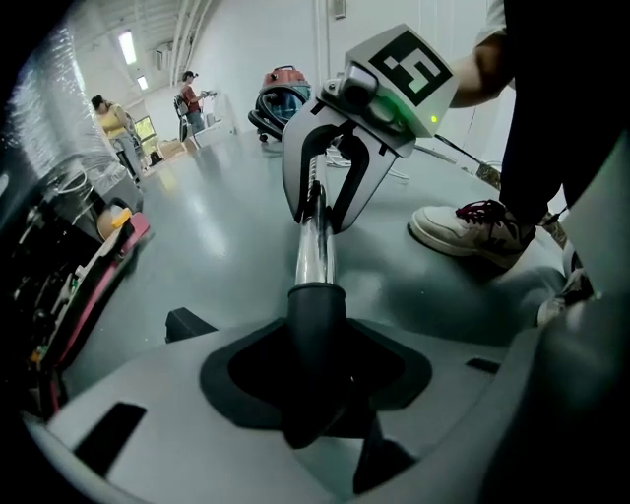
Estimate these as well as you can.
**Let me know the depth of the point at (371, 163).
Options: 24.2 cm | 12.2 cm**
12.2 cm

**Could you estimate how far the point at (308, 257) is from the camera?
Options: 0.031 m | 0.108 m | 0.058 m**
0.108 m

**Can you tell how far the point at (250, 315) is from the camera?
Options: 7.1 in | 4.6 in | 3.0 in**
7.1 in

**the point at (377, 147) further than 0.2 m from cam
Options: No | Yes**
No

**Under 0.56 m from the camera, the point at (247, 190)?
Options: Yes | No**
Yes

